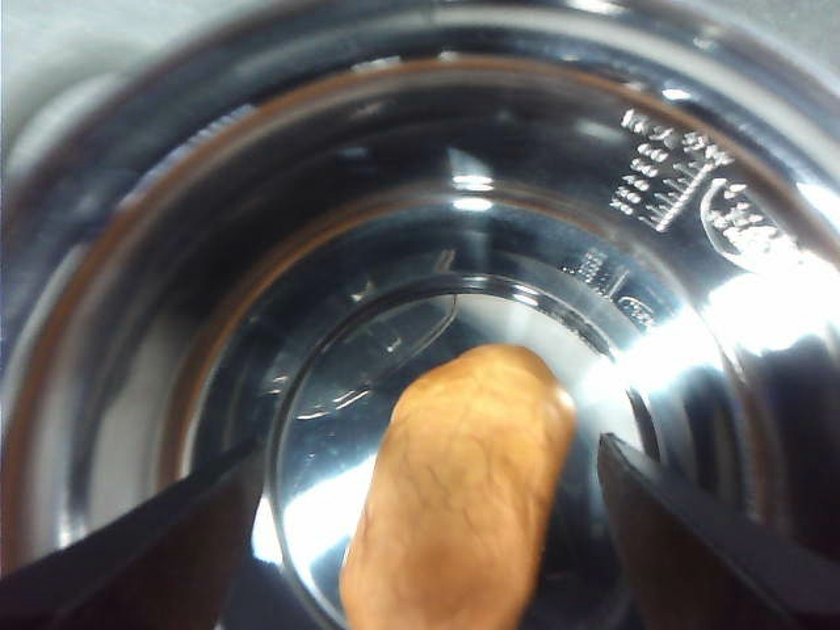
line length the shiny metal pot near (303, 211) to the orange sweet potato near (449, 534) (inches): 4
